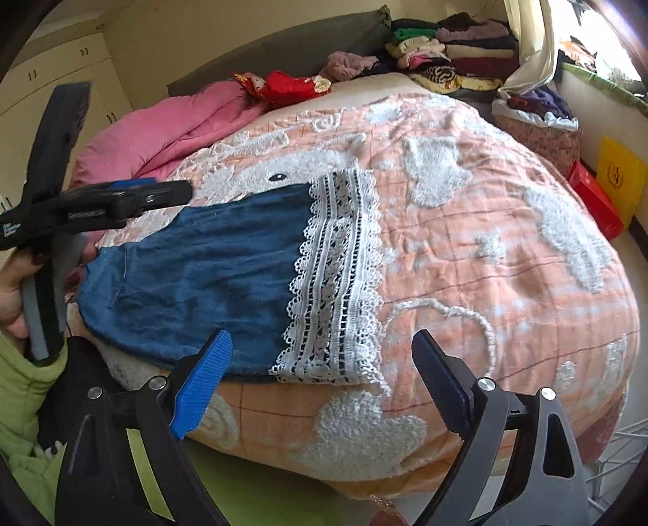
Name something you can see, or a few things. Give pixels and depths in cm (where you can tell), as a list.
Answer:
- lace hem (340,279)
- bed (506,251): 16.2 cm

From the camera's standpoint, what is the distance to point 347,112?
20.08 inches

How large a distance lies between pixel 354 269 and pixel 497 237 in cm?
13.1

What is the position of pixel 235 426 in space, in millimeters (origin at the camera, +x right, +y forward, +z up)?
(-71, 166, -133)

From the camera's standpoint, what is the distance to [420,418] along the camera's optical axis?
0.403 feet

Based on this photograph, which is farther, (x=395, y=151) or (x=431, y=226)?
(x=395, y=151)

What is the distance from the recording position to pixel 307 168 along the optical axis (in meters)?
0.357

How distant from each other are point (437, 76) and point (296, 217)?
4.975 feet

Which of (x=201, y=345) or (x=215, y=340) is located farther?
(x=201, y=345)

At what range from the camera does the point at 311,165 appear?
36.4cm

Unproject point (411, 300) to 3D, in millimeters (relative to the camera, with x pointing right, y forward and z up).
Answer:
(62, 164, -24)

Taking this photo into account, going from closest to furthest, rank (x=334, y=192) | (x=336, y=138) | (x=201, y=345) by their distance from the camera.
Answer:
1. (x=201, y=345)
2. (x=334, y=192)
3. (x=336, y=138)

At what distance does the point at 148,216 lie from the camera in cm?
45.6

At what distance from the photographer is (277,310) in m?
0.184

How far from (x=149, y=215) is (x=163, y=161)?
372mm

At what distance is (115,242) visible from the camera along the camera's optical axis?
45.5 cm

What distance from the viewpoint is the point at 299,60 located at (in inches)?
58.00

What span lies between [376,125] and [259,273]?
393 mm
